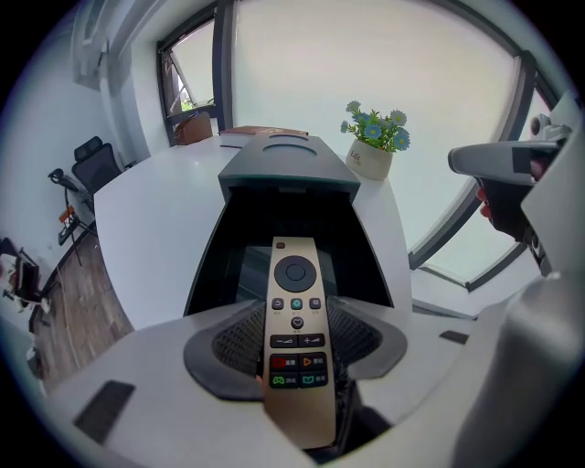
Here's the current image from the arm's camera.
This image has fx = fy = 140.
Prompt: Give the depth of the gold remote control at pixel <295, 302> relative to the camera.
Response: 9.6cm

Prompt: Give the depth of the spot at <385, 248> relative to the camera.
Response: 16.9cm

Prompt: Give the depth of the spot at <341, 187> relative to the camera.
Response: 13.5cm

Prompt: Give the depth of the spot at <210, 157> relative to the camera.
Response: 32.8cm

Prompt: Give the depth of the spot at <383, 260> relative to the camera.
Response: 15.5cm

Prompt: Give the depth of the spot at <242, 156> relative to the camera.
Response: 15.6cm

